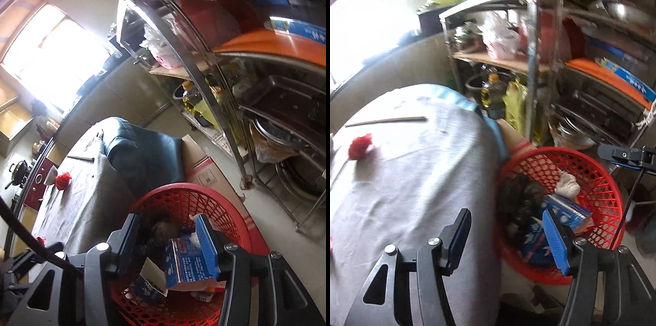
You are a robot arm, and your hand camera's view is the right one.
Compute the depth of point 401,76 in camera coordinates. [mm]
1076 millimeters.
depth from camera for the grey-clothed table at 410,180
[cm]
21.1 centimeters.
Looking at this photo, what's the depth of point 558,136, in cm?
58.1 centimeters.
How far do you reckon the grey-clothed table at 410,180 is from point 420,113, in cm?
17.8 centimeters.
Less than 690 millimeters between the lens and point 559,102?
Yes.
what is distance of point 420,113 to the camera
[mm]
314 millimeters.
